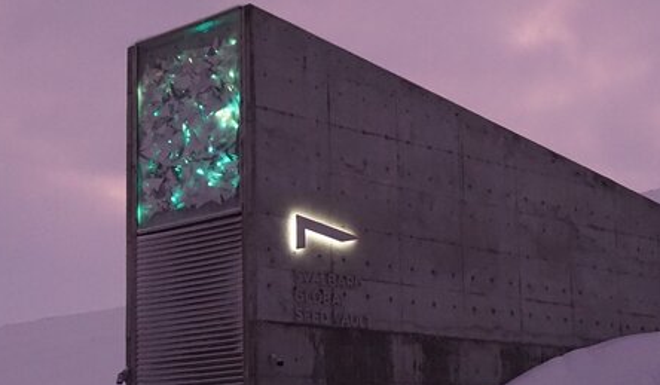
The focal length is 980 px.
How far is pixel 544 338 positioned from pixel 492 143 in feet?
10.3

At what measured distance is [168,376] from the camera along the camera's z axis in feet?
41.1

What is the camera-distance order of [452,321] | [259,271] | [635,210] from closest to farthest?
[259,271]
[452,321]
[635,210]

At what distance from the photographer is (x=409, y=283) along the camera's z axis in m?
13.6

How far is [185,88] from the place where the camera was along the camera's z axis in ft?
43.2

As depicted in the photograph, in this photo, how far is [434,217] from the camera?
14.1 m

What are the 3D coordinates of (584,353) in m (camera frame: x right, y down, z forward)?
(4.02, 2.53, 15.26)

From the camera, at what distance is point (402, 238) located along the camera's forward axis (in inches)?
538

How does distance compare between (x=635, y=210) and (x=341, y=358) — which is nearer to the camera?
(x=341, y=358)

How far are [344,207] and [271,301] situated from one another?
1.85 m

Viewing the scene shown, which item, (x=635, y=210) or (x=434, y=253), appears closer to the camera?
(x=434, y=253)

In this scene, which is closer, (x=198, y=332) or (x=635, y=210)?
(x=198, y=332)

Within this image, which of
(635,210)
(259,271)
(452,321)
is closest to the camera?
(259,271)

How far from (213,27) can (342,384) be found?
194 inches

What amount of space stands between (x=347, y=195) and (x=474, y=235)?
2.52 m

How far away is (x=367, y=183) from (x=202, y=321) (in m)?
3.02

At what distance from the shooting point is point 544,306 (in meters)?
15.2

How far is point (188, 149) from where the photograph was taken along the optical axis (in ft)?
42.2

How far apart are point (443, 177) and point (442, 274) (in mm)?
1449

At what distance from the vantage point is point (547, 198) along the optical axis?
15742 mm

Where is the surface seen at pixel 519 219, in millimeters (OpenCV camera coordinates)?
(2967, 419, 15292)

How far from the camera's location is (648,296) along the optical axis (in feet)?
55.5

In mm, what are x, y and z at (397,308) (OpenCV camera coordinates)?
(926, 1586, 13332)
